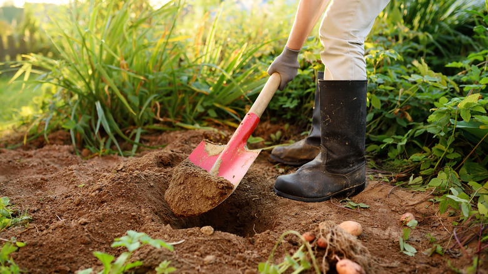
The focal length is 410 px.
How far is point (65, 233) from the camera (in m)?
0.981
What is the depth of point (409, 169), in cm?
132.3
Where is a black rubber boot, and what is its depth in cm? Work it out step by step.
Location: (333, 147)
Edges: (313, 201), (358, 81)
Size in pixels = √((358 − 313)² + (201 − 81)²) = 128 px
Actual size ≈ 38.0 cm
Depth = focal length × actual size ÷ size in pixels = 410 × 38.0 ÷ 128 = 121.7 cm
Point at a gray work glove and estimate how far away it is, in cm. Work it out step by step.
Location: (285, 66)
Edges: (278, 89), (291, 49)
Size in pixels = √((291 − 278)² + (89 − 49)²) = 42 px
Actual size ≈ 13.0 cm
Depth = focal length × actual size ÷ size in pixels = 410 × 13.0 ÷ 42 = 126.9 cm
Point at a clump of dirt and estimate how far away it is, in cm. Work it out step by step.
Location: (195, 190)
Edges: (166, 192), (233, 187)
Size in pixels = √((233 − 166)² + (192 − 187)²) = 67 px
Actual size ≈ 18.5 cm
Depth = focal length × actual size ÷ size in pixels = 410 × 18.5 ÷ 67 = 113.2 cm
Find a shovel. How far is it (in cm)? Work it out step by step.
Location: (237, 144)
Edges: (212, 174), (279, 76)
Size in pixels = √((279 − 212)² + (174 − 76)²) = 119 px
Actual size ≈ 36.5 cm
Depth = focal length × actual size ÷ size in pixels = 410 × 36.5 ÷ 119 = 125.8 cm
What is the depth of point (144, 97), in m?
1.801
